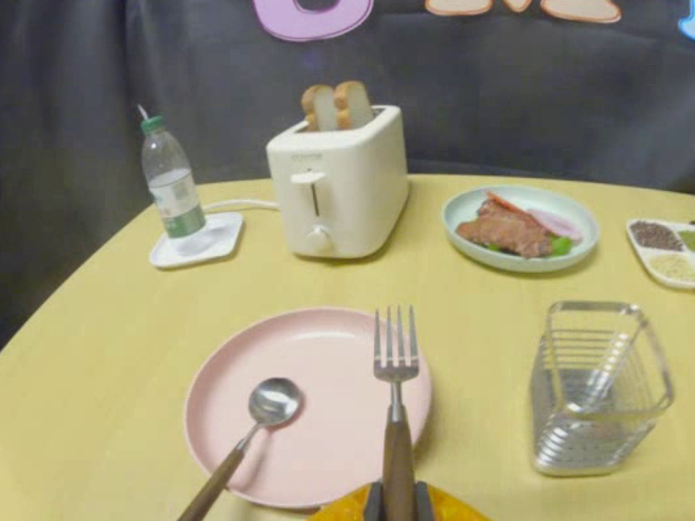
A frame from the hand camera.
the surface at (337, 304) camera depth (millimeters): 468
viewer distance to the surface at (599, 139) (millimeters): 683
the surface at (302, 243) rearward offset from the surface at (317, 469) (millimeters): 249
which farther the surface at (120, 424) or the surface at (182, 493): surface at (120, 424)
